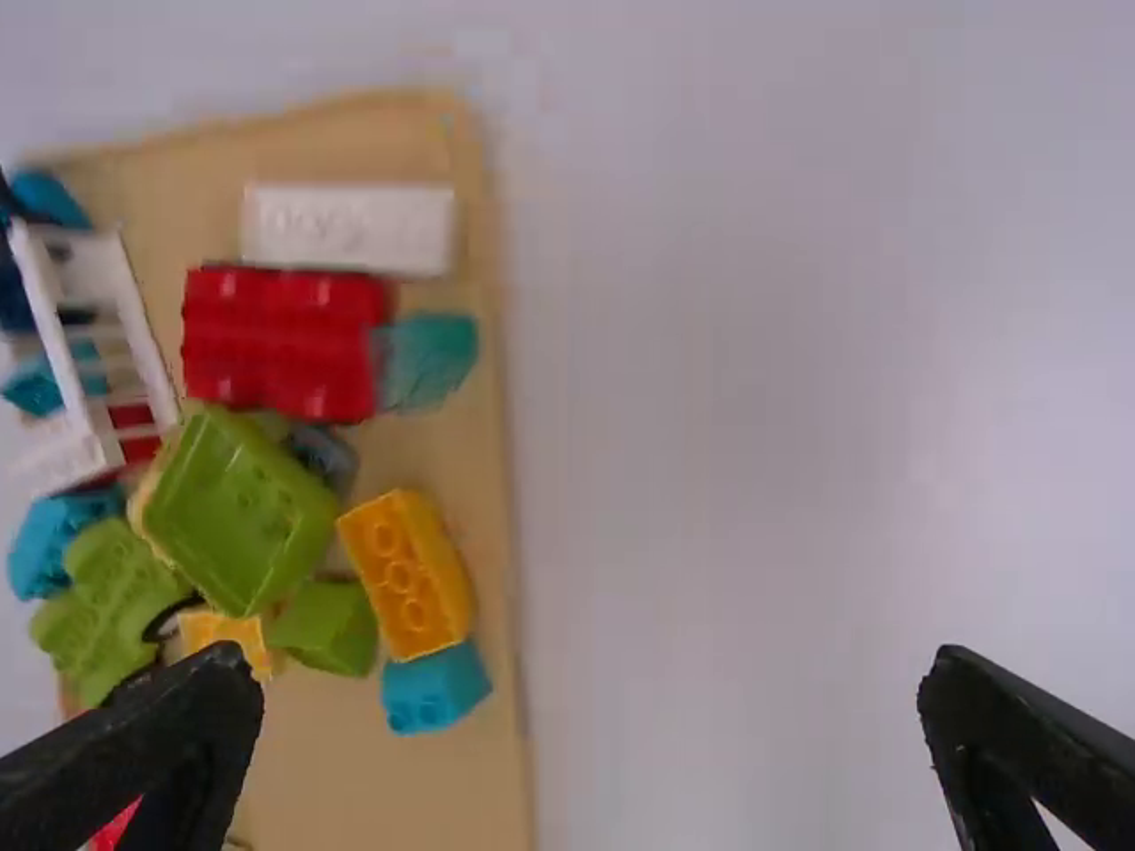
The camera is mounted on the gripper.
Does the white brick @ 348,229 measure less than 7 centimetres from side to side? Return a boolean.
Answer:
true
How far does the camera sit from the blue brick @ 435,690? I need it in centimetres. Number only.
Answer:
26.7
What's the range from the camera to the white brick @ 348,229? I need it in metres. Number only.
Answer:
0.271
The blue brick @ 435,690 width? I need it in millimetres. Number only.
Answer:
27
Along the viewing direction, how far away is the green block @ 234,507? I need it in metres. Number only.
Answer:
0.284
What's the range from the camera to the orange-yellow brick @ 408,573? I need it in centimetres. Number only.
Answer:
27.0
